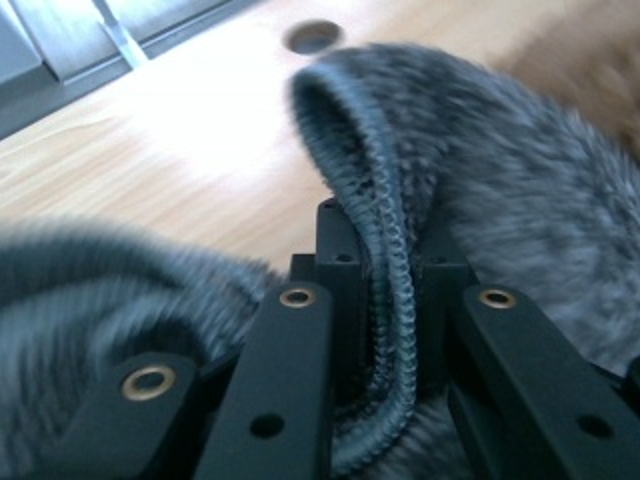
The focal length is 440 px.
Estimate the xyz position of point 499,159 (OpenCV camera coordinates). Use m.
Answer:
(0.051, -0.023, 0.120)

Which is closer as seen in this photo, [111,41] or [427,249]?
[427,249]

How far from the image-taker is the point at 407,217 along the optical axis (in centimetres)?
9.3

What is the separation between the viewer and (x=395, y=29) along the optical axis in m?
0.36

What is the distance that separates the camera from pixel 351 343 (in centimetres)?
8.7

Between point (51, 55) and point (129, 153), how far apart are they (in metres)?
1.64

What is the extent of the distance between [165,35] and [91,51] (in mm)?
269

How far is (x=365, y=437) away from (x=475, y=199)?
70mm

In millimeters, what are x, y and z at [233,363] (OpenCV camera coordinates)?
(-15, 21, 76)

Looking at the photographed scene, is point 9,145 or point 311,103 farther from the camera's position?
point 9,145

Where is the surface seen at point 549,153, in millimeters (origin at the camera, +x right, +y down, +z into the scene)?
(66, -25, 121)

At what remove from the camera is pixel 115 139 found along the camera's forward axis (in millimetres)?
339

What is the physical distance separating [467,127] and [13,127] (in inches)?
67.14

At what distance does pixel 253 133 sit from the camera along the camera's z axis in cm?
31.7

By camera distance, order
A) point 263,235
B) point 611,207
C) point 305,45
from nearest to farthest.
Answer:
point 611,207, point 263,235, point 305,45

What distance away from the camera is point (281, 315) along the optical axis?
7.5 cm

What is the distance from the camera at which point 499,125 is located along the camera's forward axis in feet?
0.39

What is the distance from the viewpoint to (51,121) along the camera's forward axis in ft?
1.20

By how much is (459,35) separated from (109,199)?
292 millimetres

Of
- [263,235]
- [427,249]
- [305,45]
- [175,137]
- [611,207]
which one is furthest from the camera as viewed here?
[305,45]

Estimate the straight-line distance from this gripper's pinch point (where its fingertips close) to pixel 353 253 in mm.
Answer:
21

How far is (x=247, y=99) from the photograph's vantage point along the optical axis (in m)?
0.34

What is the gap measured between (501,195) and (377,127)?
48mm

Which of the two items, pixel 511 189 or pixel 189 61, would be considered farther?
pixel 189 61

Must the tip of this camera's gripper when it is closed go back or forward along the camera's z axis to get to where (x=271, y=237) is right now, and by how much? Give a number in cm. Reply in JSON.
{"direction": "forward", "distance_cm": 15.7}

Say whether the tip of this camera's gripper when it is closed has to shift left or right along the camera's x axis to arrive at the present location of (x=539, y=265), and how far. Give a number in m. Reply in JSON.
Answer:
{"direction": "right", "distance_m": 0.045}

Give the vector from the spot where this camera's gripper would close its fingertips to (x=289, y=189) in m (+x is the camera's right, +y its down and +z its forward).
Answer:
(-0.031, -0.028, 0.176)
